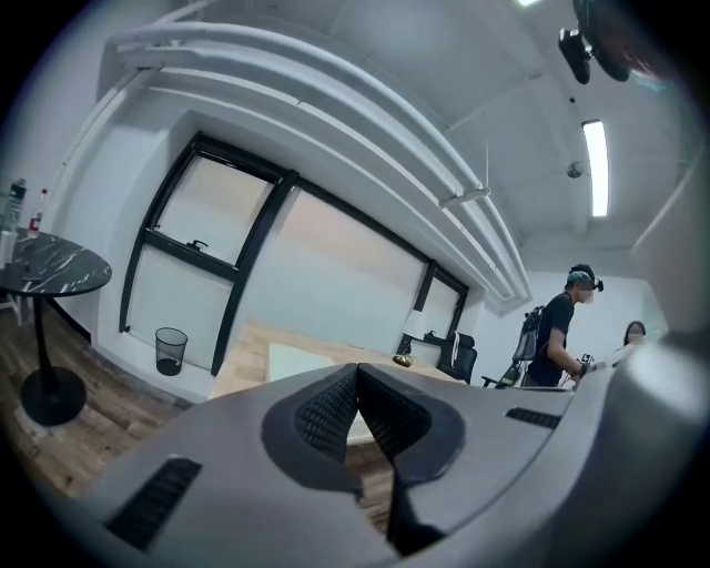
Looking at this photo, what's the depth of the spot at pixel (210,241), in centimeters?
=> 94.8
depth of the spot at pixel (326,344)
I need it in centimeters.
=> 90.3
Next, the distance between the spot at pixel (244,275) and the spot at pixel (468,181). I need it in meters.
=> 1.563
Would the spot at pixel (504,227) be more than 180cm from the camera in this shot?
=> Nope
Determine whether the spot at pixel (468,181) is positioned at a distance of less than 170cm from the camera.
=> Yep
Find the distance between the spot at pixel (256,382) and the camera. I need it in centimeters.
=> 36.1
